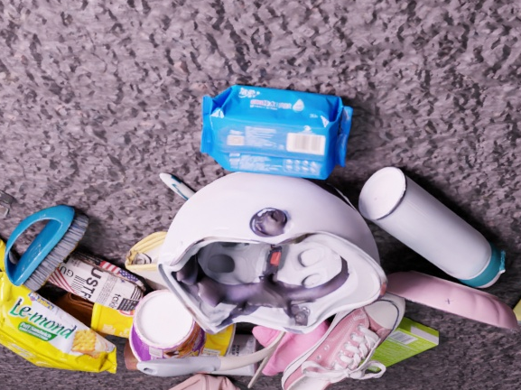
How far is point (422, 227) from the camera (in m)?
0.966
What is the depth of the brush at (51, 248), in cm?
107.4
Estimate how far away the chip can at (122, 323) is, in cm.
126.8
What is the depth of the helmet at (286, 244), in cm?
96.7
